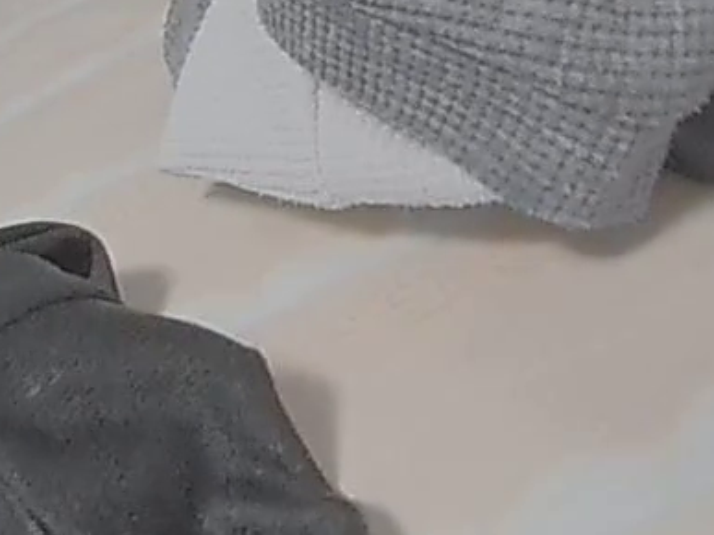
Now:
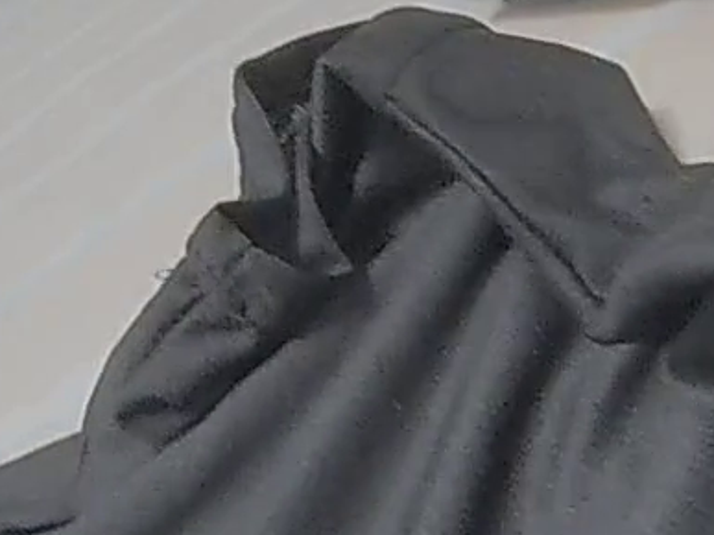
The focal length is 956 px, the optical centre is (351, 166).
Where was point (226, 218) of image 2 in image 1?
out of view
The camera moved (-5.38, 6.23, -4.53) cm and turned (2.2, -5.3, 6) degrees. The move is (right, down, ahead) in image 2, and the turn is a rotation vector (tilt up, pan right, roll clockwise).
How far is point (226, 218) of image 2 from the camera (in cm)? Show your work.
In image 1: out of view, so can't triangulate
Depth: about 18.1 cm
